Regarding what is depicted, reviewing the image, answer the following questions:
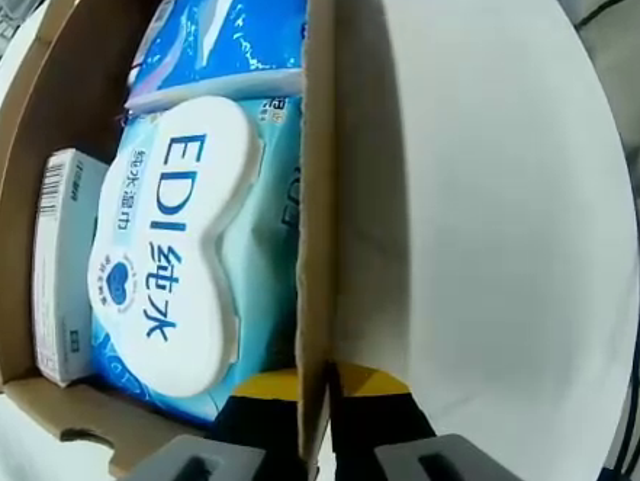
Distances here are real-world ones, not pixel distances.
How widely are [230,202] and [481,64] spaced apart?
16.2cm

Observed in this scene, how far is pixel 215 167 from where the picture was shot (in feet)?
0.313

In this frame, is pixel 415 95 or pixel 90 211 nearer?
pixel 90 211

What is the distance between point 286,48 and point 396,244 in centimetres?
9.8

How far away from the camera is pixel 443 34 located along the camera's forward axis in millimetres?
148

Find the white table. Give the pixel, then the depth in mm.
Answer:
(486,167), 136 mm

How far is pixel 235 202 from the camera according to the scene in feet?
0.311

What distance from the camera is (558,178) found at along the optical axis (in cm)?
12.8

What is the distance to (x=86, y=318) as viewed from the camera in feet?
0.382

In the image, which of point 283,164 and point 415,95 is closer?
point 283,164

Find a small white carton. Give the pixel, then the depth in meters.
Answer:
[64,263], 0.107 meters

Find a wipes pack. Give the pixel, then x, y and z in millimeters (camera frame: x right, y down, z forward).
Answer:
(173, 263), at (-48, 8, 93)

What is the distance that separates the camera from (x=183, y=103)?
105mm

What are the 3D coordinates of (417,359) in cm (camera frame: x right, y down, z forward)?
(4.6, 5.6, 13.2)

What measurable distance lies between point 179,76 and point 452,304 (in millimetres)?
163

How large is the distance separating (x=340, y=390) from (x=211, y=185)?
0.250 feet

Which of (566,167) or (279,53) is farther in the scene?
(566,167)

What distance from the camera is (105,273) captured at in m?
0.100

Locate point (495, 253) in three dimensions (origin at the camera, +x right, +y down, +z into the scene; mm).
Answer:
(85, 7, 131)

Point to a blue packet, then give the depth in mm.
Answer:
(231, 15), 110 mm

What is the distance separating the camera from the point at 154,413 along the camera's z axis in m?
0.099
